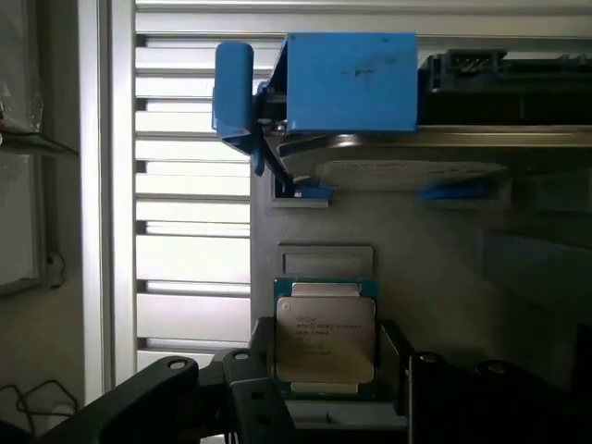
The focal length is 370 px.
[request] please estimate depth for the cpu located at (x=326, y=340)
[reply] Its depth is about 0.146 m.
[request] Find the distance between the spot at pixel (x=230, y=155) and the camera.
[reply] The camera is 0.234 m from the spot at pixel (x=230, y=155).
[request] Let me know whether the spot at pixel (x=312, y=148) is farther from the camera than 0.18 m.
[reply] No.
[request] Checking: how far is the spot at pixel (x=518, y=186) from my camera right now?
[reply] Estimated at 0.220 m.
